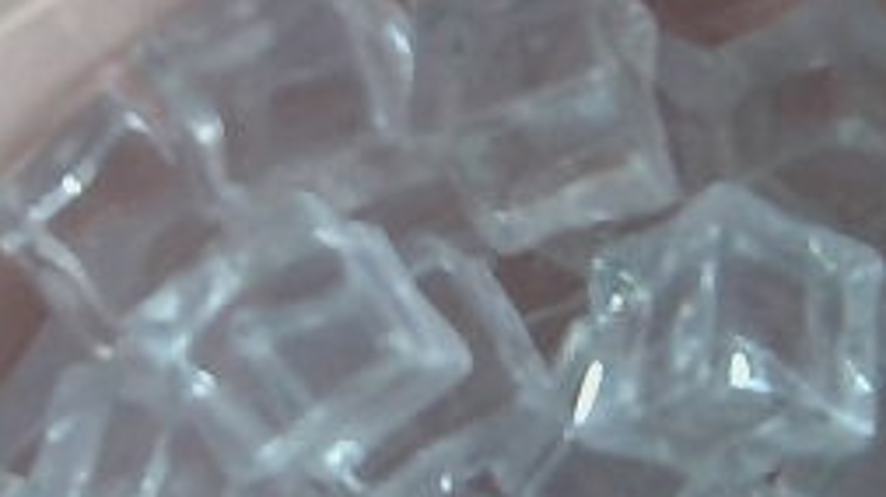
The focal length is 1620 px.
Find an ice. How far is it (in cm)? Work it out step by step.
Pixel: (537, 40)
Edge pixels: (416, 118), (652, 50)
Size in pixels = √((652 − 416)² + (118 − 50)²) = 246 px
Physical size ≈ 2.4 cm
Distance = focal length × physical size ÷ size in pixels = 1620 × 2.4 ÷ 246 = 15.8 cm
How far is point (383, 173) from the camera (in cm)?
16.0
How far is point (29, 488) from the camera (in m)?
0.168
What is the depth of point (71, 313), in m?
0.166
